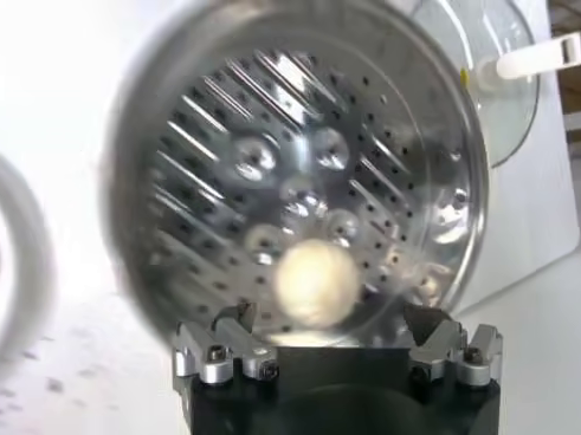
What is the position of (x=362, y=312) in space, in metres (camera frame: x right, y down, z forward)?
(0.072, 0.095, 0.381)

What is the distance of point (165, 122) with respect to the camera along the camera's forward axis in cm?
30.7

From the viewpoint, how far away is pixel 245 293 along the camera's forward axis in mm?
342

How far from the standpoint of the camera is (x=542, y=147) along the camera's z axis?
0.673 m

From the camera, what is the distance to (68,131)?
0.419 meters

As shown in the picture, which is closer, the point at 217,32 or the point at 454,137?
the point at 217,32

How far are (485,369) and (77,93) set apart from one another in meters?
0.450

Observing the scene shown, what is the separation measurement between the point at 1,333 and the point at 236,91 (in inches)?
13.18

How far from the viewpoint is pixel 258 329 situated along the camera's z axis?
0.347 meters

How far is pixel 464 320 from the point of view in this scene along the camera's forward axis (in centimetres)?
60.4

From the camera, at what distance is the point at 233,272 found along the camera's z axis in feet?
1.111

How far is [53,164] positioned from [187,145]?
0.622 ft

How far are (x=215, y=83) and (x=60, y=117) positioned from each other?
0.201 metres

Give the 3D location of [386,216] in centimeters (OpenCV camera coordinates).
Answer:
(9.7, -0.1, 38.6)

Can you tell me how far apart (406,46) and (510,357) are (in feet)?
1.354

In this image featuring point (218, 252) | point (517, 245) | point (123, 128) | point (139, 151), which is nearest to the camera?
point (123, 128)

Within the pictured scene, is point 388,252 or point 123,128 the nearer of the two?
point 123,128

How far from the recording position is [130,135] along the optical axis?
0.257 meters

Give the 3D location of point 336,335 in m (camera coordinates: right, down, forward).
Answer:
(0.045, 0.113, 0.370)

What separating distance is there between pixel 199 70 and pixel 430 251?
0.270m

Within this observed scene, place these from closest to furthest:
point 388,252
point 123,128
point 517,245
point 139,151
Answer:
point 123,128 → point 139,151 → point 388,252 → point 517,245

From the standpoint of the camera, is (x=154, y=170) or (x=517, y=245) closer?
(x=154, y=170)

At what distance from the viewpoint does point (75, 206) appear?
42.5 centimetres
